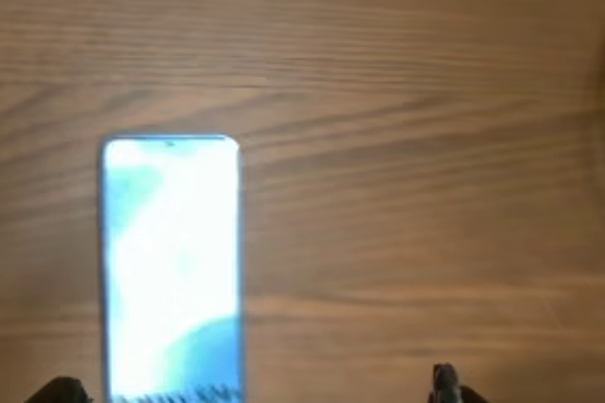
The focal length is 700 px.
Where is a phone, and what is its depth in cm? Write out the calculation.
Pixel: (168, 174)
Edges: (103, 283), (240, 281)
Apparent size = √((240 − 103)² + (283 − 281)²) = 137 px
Physical size ≈ 7.5 cm
Distance = focal length × physical size ÷ apparent size = 700 × 7.5 ÷ 137 = 38.3 cm
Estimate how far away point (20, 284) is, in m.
0.369
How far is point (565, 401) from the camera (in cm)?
46.0
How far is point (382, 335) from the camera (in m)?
0.426
